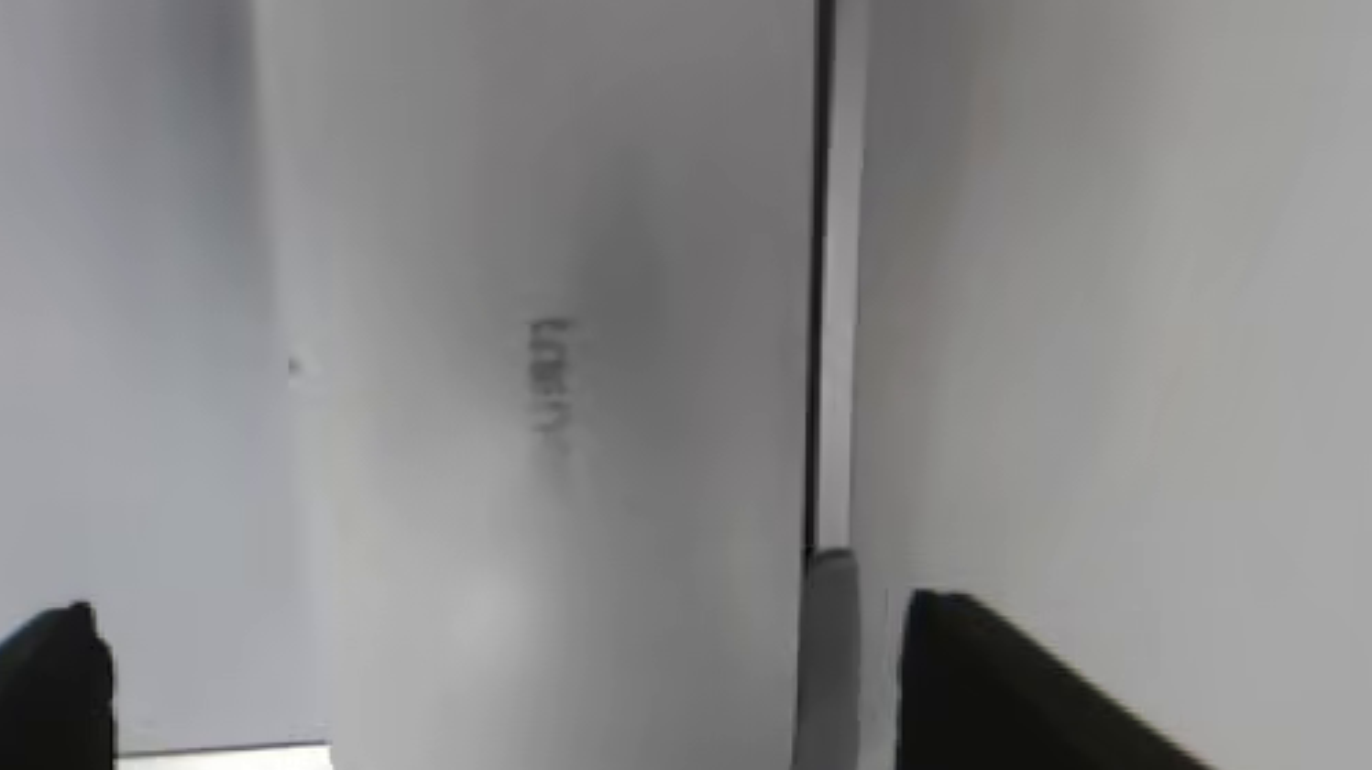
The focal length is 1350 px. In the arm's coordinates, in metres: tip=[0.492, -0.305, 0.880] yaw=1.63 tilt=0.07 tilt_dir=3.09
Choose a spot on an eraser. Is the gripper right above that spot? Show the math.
Eraser: pixel (537, 323)
Where the gripper would land: (491, 476)
Offset right in the image ≈ 0.006 m
Offset up in the image ≈ 0.019 m
Image right, in the arm's axes = (cos(yaw), sin(yaw)) = (cos(1.63), sin(1.63)) = (-0.059, 0.998)
Image up, in the arm's axes = (-sin(yaw), cos(yaw)) = (-0.998, -0.059)
Move = offset right × image right + offset up × image up = 0.006 × (-0.059, 0.998) + 0.019 × (-0.998, -0.059) = (-0.019, 0.005) m
Target = tip + move = (0.492, -0.305) + (-0.019, 0.005) = (0.473, -0.300) m
Length of the move = √((-0.019)² + 0.005²) = 0.01965 m
Lined up (within 0.02 m)? 0.01965 < 0.02, so yes
